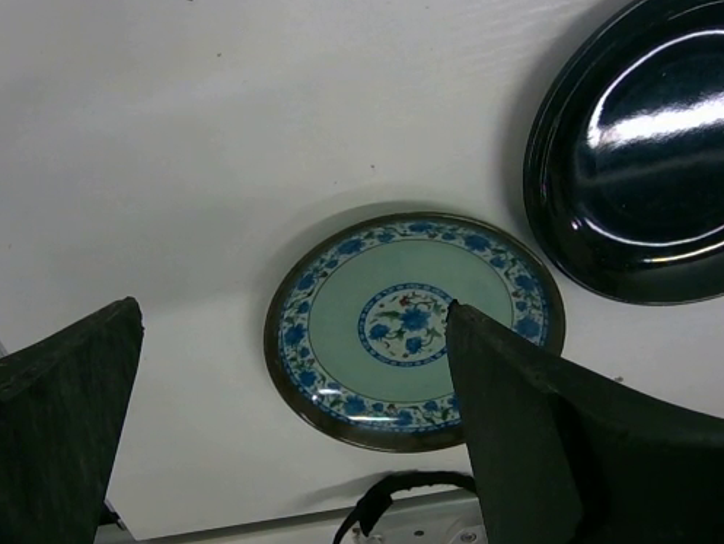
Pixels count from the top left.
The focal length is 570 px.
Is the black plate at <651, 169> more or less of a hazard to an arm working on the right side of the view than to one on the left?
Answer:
more
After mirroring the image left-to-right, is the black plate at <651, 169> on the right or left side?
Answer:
left
